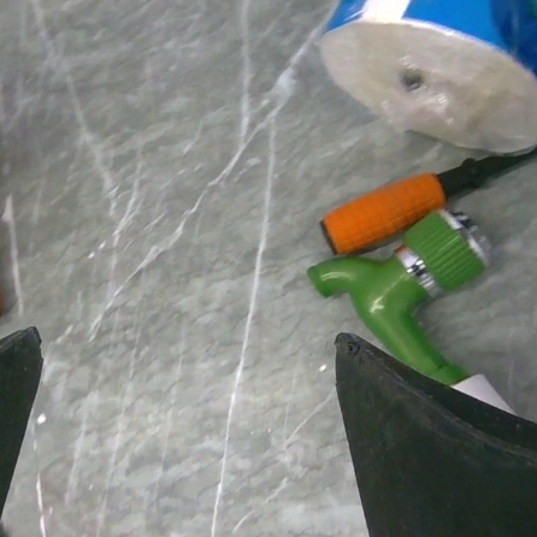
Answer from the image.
Query: If we drive the gripper forward 7 cm, do the fingertips go past the point where they'd be even with the orange handle at pixel x=379, y=214?
Result: no
Query: Is the green nozzle at pixel x=440, y=259 located right or left of the gripper in the camera view?
Result: right
Query: Straight-line distance from the fingertips of the gripper to the roll at pixel x=461, y=63: at most 21 cm?
Result: yes
Query: On the screen, which way vertically is the roll at pixel x=461, y=63 from the green nozzle at pixel x=440, y=259? Up or down?
Result: up
Query: Compared with the orange handle at pixel x=379, y=214, is the roll at pixel x=461, y=63 down or up in the picture?
Result: up
Query: Along the horizontal axis, is the orange handle at pixel x=379, y=214 right of the end effector?
Result: yes
